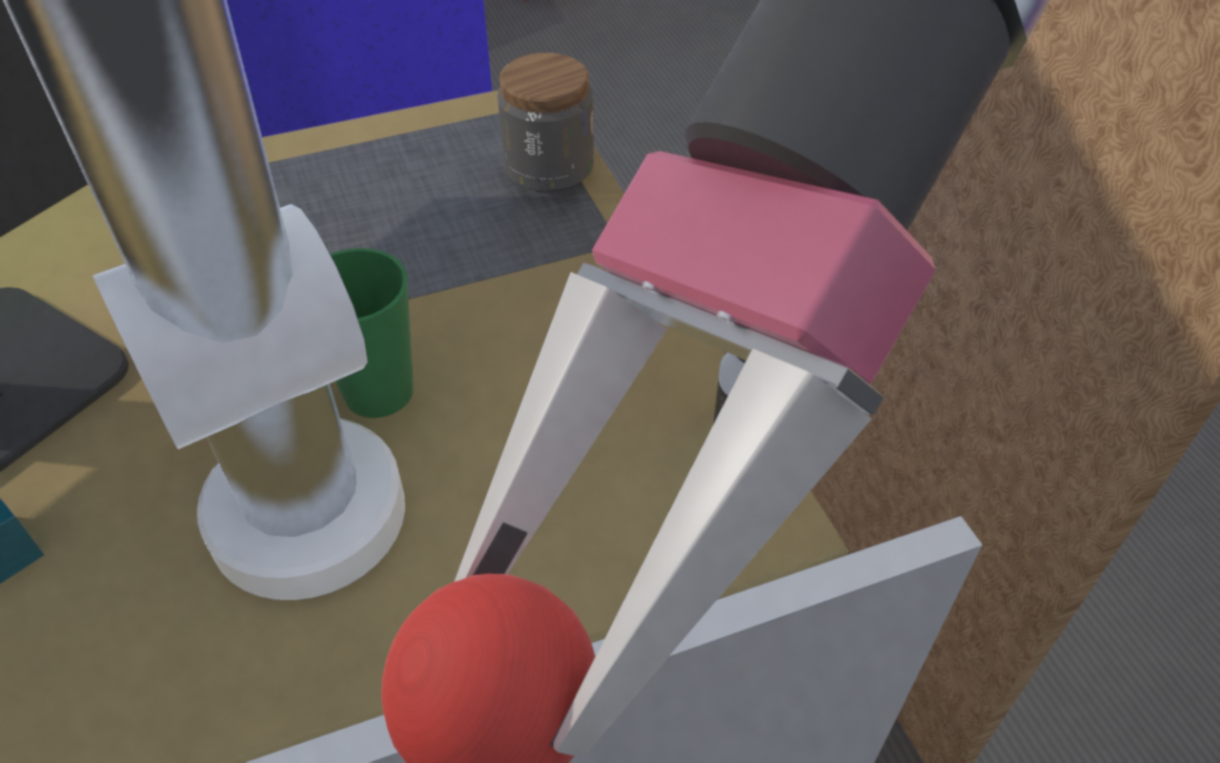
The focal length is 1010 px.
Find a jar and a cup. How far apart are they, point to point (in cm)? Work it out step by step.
Jar: at (546, 121), depth ≈ 88.3 cm
Cup: at (379, 330), depth ≈ 68.8 cm
Offset in the image plane ≈ 21.7 cm
Depth offset = 88.3 − 68.8 = 19.5 cm
Total distance = √(offset in the image plane² + depth offset²) = √(21.7² + 19.5²) = 29.2 cm
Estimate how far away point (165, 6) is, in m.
0.37
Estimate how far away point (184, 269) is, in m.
0.47
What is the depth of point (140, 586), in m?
0.66
